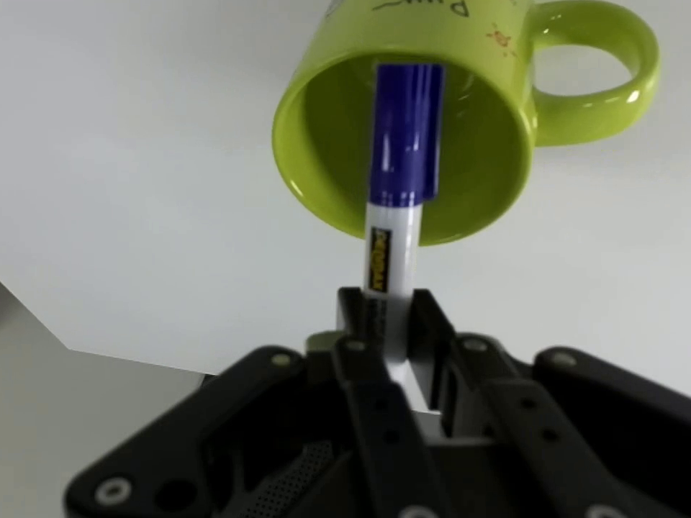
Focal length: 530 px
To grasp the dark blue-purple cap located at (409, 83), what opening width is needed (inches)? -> 0.7 inches
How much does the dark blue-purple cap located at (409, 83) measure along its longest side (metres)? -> My estimate is 0.037 metres.
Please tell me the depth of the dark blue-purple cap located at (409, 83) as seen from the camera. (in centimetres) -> Its depth is about 13.8 centimetres.
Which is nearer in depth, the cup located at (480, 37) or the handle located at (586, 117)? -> The cup is the nearer one.
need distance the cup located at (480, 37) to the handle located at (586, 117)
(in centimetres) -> 4.7 centimetres or so.
